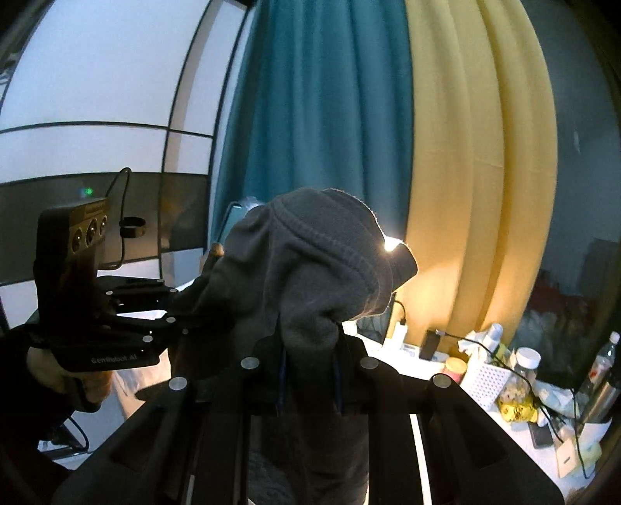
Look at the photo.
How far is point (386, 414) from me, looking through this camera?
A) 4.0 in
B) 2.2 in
B
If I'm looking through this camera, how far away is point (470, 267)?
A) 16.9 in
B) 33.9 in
A
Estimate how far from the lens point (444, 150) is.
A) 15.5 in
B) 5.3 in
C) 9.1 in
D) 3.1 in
A
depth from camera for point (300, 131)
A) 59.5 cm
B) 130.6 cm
A
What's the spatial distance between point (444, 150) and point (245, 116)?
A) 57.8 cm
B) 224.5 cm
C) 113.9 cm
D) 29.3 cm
A
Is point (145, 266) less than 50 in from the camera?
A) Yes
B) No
A
